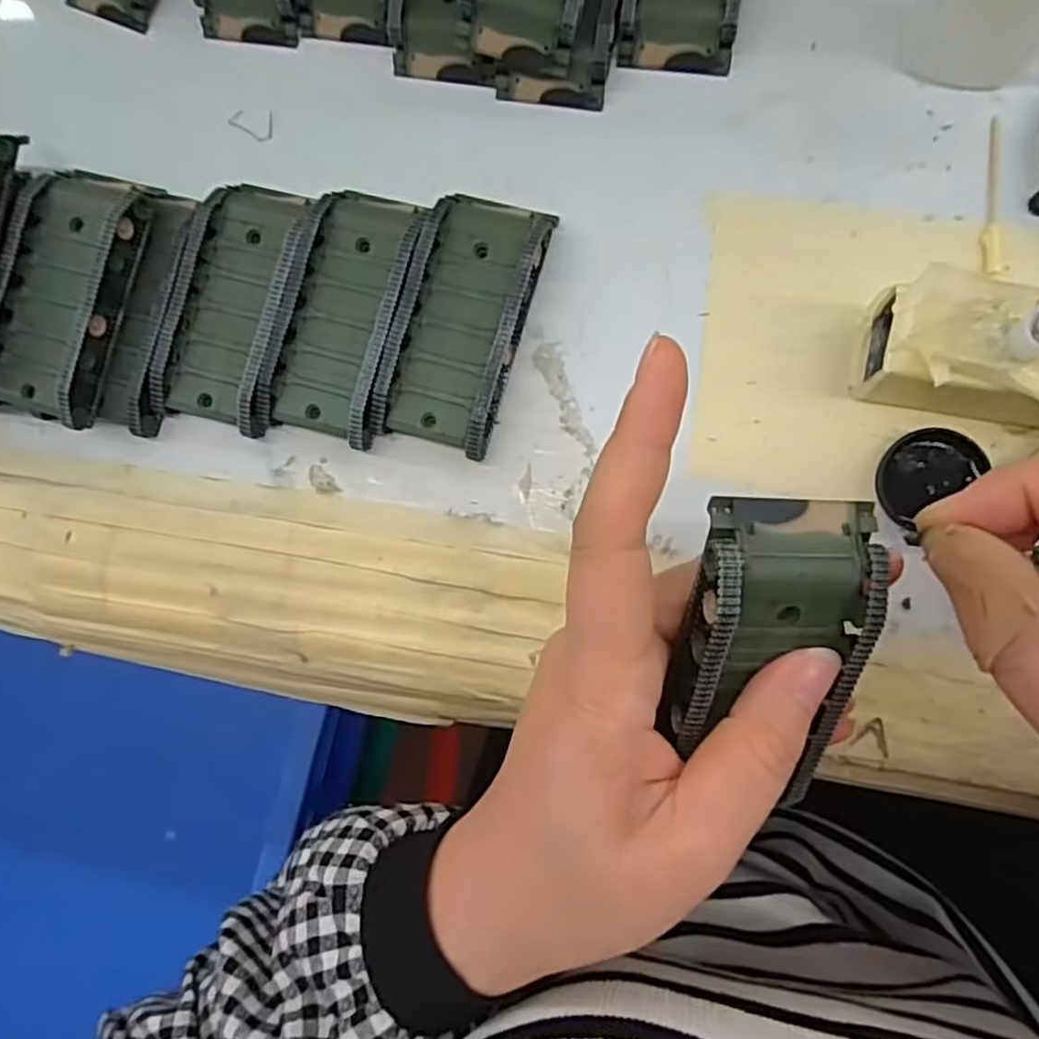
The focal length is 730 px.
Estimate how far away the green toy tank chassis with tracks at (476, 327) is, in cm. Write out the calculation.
Endpoints: (497, 202), (424, 438)
True size ~ 9.2 cm
Size in pixels = sqrt((497 - 424)**2 + (438 - 202)**2) = 247 px
Distance from the camera = focal length * true size / size in pixels = 730 * 9.2 / 247 = 27.2 cm
